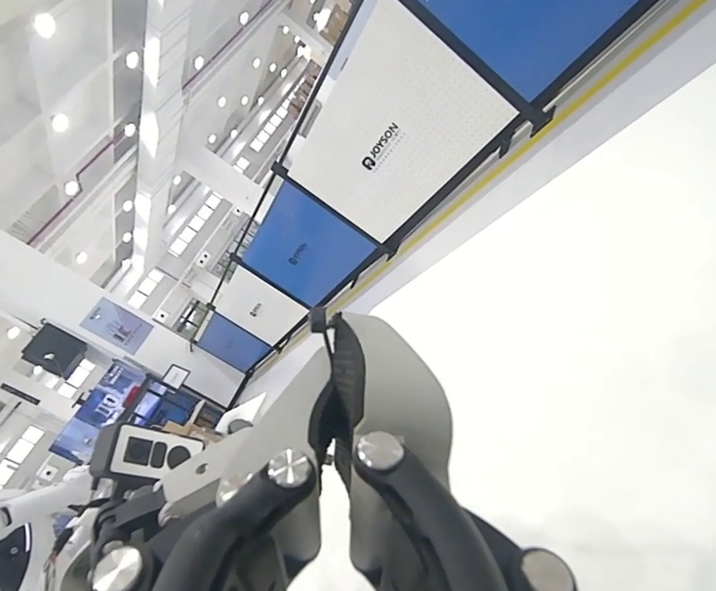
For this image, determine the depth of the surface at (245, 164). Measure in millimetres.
7055 millimetres
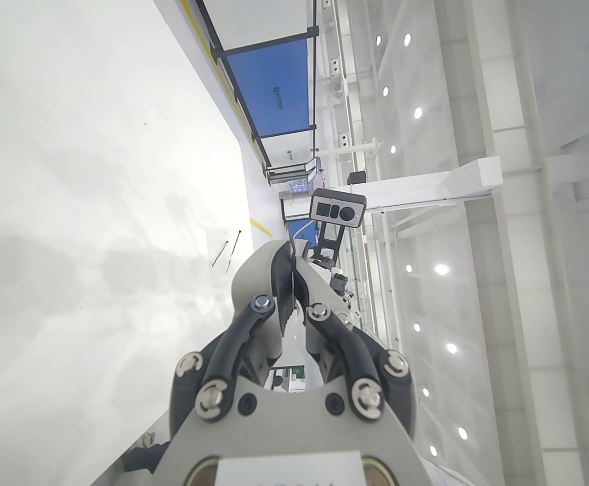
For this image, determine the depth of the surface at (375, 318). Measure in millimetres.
5246 millimetres
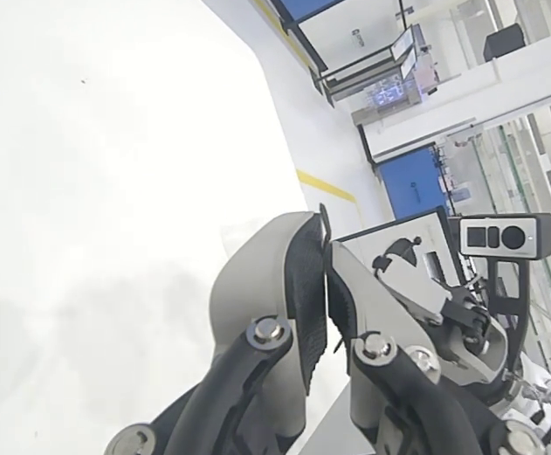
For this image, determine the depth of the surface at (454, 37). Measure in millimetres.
4557 millimetres
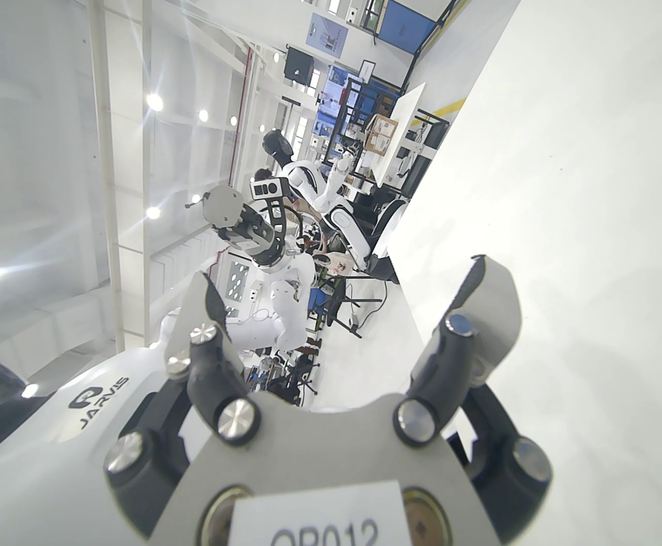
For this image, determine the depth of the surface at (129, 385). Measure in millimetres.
339 millimetres
